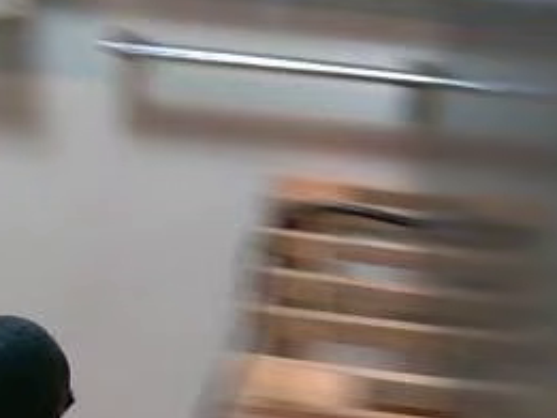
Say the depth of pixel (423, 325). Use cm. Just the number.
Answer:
49.0
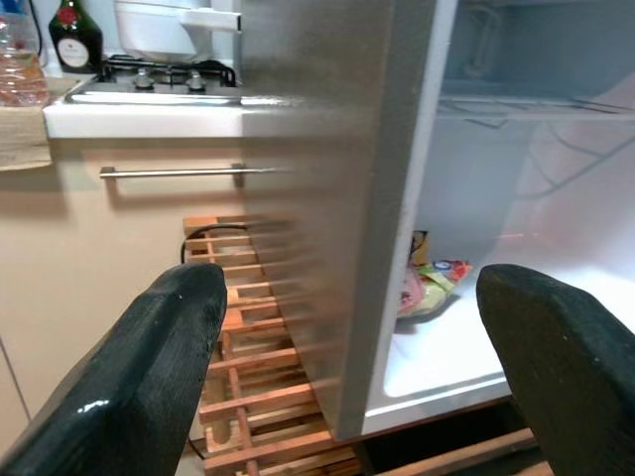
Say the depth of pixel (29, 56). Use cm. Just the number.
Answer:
48.6
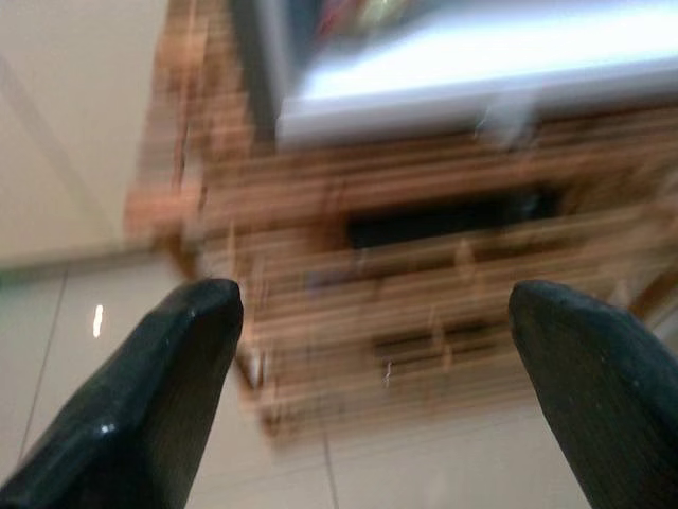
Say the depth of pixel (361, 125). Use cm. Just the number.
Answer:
33.4
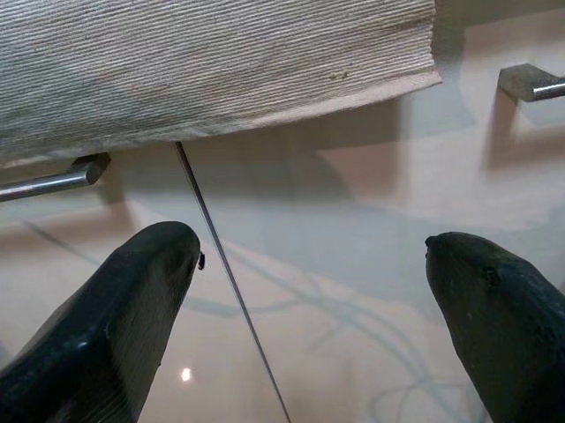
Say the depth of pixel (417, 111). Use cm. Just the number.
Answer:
20.0
